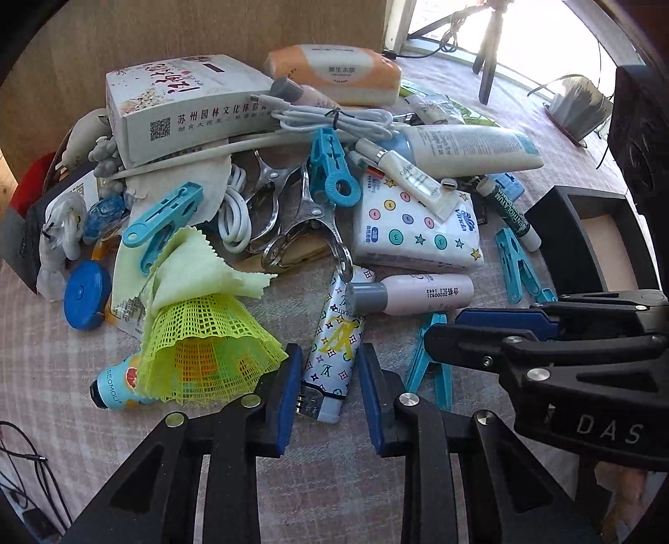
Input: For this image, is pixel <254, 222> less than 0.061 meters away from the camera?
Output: No.
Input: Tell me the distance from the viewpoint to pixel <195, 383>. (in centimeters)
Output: About 10.5 centimeters.
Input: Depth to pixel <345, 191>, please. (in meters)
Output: About 0.132 meters.
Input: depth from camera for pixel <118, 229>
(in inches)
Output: About 4.7 inches.
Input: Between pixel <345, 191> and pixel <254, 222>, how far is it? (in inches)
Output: About 2.0 inches.
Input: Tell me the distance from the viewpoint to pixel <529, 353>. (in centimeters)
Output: About 6.0 centimeters.
